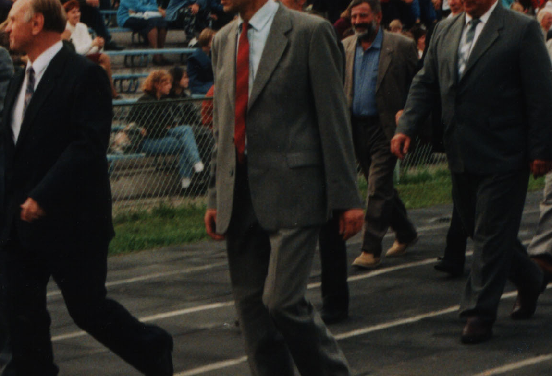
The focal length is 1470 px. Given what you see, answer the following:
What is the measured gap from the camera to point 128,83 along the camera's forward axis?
695 inches

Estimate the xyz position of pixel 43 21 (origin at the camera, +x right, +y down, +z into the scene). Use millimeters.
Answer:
(-1078, -774, 6736)

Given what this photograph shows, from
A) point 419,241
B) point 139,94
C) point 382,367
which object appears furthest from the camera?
point 139,94

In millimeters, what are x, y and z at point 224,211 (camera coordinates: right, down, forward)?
(-220, 99, 6223)

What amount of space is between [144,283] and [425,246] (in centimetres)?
258

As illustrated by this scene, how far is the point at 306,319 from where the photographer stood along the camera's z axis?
6.04 meters

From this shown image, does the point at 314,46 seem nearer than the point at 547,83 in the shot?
Yes

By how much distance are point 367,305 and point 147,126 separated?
4.94 meters

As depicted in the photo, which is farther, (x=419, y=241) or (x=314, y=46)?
(x=419, y=241)

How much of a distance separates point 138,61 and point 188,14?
0.98 metres

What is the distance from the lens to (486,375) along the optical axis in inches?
293

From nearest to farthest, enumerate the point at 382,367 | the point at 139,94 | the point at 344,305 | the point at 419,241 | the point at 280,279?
the point at 280,279, the point at 382,367, the point at 344,305, the point at 419,241, the point at 139,94

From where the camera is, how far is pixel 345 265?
9.05 metres

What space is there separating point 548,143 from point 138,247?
543cm

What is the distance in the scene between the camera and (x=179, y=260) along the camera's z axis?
39.9 feet

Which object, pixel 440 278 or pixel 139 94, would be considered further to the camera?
pixel 139 94

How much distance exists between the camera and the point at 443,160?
58.5 ft

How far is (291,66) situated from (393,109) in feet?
16.2

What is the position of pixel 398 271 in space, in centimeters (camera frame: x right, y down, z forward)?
(91, 62, 1104)

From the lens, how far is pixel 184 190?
47.9 feet

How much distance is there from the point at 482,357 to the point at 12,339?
257cm

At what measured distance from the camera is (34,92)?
671cm

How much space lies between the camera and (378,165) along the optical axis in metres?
11.1
